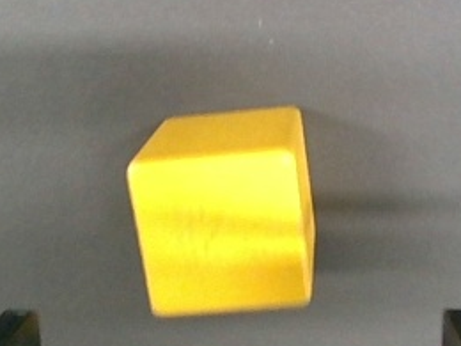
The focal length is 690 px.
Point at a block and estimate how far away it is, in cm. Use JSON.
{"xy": [218, 181], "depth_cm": 18.5}
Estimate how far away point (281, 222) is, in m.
0.186
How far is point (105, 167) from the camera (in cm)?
24.2
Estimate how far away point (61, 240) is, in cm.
25.0
